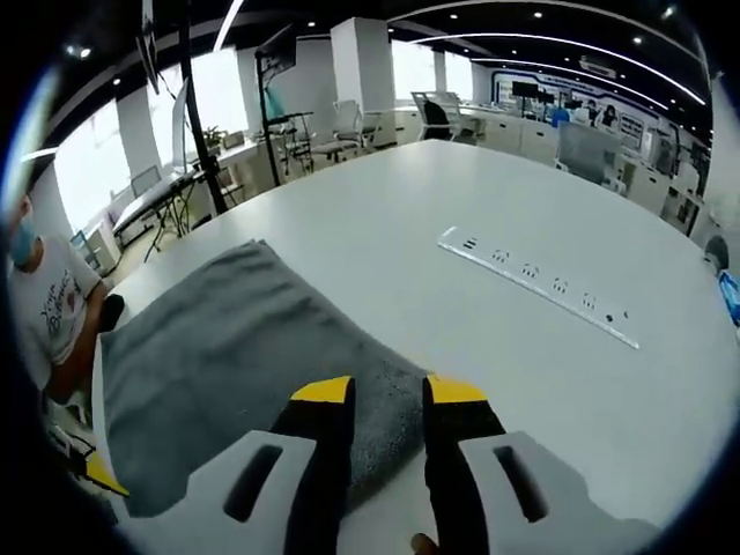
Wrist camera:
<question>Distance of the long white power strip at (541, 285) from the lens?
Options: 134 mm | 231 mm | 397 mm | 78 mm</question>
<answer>231 mm</answer>
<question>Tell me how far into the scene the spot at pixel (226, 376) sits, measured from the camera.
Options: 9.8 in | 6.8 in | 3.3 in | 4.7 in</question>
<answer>6.8 in</answer>
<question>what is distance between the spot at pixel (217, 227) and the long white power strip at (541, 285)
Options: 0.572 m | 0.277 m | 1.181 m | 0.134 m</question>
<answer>0.572 m</answer>
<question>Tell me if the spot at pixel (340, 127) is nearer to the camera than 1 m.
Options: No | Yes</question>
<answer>No</answer>
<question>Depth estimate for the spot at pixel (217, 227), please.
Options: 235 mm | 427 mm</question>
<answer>427 mm</answer>
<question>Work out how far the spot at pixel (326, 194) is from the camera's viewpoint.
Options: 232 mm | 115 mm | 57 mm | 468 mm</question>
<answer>468 mm</answer>
